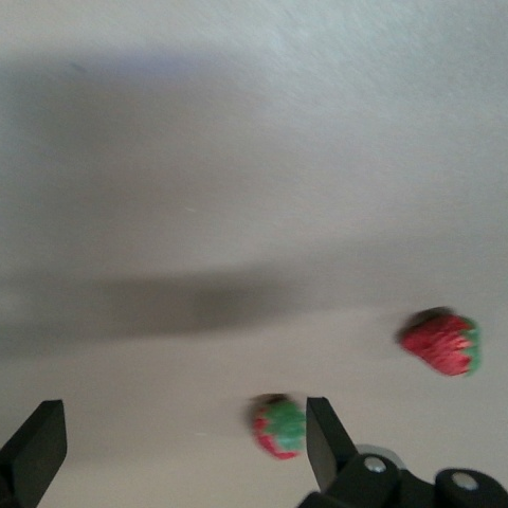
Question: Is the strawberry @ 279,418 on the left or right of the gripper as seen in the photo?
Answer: The strawberry @ 279,418? right.

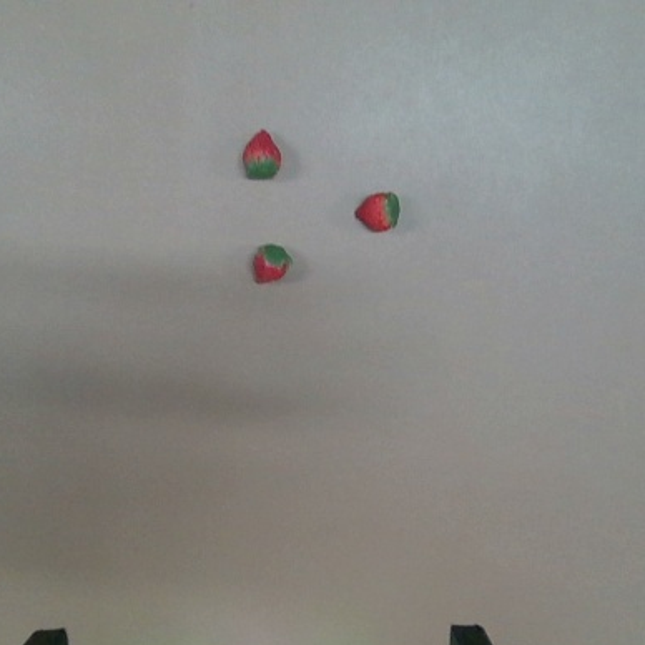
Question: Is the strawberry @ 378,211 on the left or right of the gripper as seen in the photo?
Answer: The strawberry @ 378,211? right.

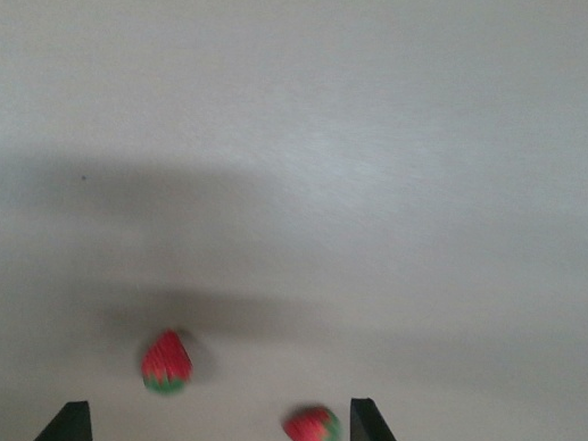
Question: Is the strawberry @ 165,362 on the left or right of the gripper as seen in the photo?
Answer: The strawberry @ 165,362? left.

